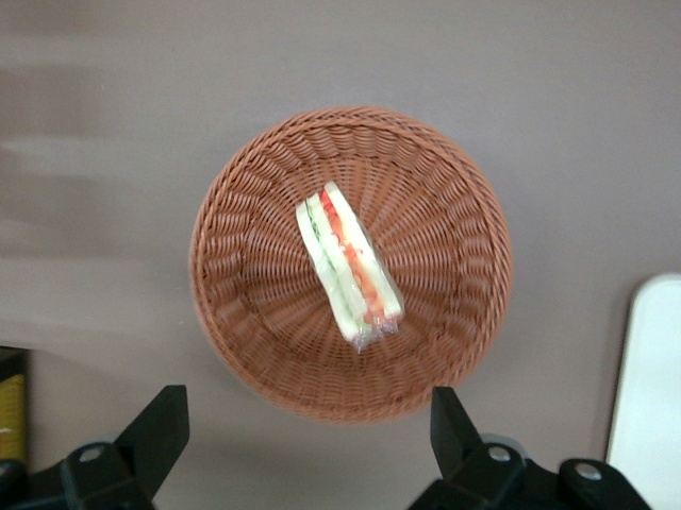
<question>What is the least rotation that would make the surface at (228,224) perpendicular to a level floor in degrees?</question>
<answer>26</answer>
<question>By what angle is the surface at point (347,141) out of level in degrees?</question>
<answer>64</answer>
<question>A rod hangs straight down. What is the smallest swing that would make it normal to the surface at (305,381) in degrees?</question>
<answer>51</answer>
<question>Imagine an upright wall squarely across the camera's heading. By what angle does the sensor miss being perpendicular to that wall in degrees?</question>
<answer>8</answer>
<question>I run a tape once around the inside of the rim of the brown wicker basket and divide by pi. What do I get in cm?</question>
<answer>27.4</answer>
